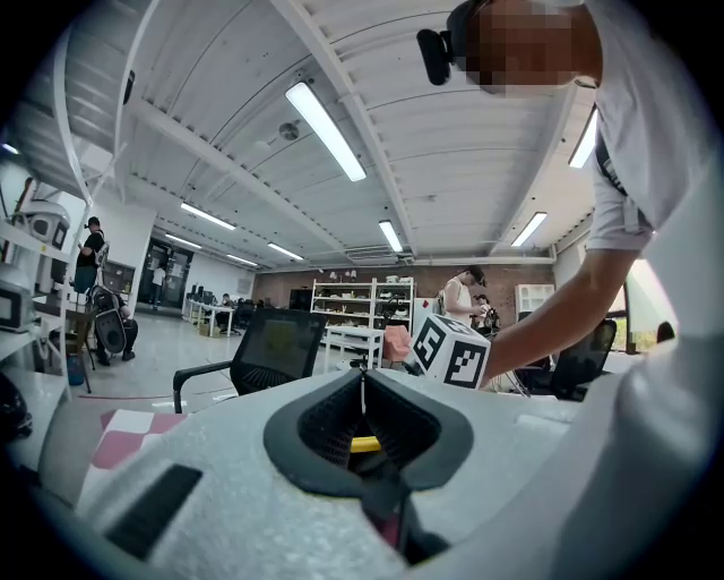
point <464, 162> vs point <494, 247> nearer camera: Point <464, 162>.
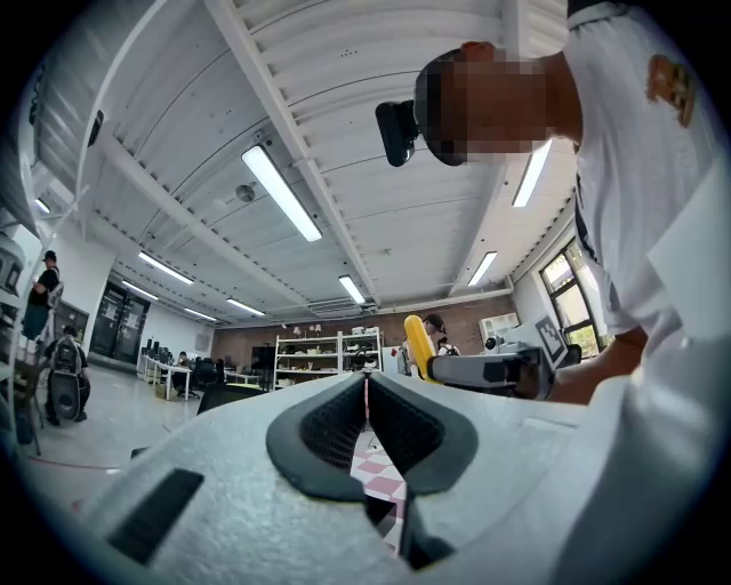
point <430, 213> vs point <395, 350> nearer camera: Point <430, 213>.
